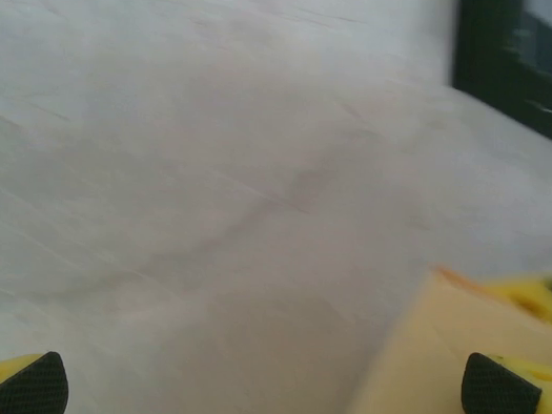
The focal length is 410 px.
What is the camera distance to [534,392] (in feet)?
0.232

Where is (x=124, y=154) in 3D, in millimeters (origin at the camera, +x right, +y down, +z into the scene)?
(-65, -22, 174)

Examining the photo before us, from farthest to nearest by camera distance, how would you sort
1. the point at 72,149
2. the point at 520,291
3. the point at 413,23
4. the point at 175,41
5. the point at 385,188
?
the point at 413,23, the point at 385,188, the point at 175,41, the point at 72,149, the point at 520,291

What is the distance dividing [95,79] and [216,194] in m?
0.072

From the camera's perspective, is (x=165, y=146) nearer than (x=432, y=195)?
Yes

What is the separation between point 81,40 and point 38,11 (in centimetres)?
2.0

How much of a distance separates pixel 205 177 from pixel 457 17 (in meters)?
0.220

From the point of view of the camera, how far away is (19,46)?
166mm

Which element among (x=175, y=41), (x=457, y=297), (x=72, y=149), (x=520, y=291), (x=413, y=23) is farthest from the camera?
(x=413, y=23)

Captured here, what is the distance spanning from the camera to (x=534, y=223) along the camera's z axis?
0.278 meters

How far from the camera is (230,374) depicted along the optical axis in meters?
0.172

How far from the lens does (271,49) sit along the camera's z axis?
21.9 cm

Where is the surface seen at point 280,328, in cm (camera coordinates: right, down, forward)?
(0.2, 5.5, 18.7)

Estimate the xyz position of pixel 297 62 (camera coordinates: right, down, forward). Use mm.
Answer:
(11, -77, 224)

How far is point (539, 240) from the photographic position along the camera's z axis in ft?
0.907

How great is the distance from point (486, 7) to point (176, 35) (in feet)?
0.657

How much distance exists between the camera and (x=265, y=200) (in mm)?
198

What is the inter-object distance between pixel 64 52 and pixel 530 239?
0.946 ft

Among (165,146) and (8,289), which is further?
(165,146)

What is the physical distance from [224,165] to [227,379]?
95 millimetres

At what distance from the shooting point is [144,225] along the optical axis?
0.171 metres

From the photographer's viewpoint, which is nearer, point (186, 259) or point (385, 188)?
point (186, 259)

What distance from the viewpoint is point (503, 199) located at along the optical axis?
0.886ft
